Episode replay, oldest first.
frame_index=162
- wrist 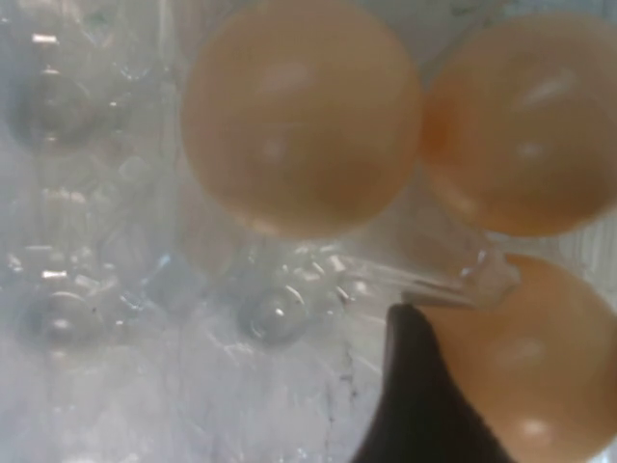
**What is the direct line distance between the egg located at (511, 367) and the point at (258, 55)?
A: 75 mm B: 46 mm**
A

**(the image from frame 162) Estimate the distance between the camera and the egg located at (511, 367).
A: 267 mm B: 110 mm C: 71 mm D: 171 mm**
B

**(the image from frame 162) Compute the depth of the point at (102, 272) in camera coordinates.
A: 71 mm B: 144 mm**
B

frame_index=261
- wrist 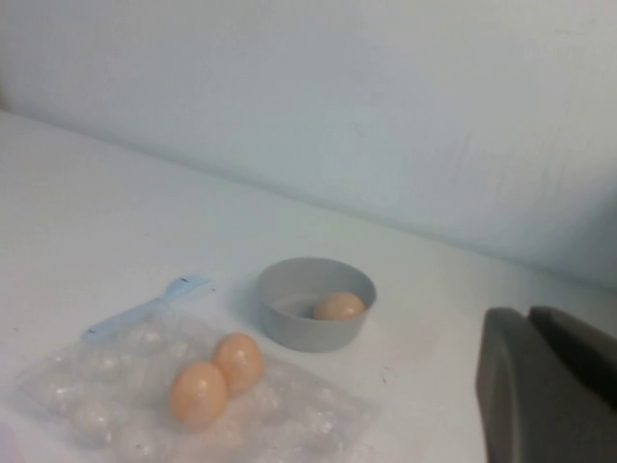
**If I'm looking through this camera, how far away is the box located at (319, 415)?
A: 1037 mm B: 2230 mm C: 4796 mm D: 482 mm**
D

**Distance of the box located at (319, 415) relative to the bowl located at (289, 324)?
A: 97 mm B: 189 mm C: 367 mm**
A

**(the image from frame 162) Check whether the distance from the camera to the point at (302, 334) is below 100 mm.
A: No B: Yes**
A

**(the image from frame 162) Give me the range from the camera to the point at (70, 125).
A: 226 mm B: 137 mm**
B

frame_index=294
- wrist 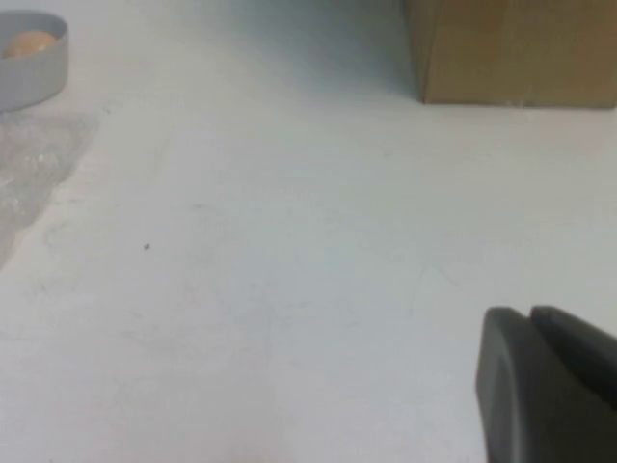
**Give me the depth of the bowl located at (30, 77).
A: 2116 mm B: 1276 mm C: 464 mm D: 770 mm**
C

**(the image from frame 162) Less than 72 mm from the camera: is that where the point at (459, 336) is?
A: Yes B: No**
B

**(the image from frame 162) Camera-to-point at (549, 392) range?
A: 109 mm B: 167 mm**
A

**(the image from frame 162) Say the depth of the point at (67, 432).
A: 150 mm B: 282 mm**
A

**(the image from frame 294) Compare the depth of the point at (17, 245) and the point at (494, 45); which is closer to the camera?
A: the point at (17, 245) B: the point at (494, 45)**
A

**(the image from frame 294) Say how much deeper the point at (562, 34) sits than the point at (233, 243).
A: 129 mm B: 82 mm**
B

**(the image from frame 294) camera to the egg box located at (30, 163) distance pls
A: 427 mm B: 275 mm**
A

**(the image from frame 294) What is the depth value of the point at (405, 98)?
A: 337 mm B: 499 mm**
B

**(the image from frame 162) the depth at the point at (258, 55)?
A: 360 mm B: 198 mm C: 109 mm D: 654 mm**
C

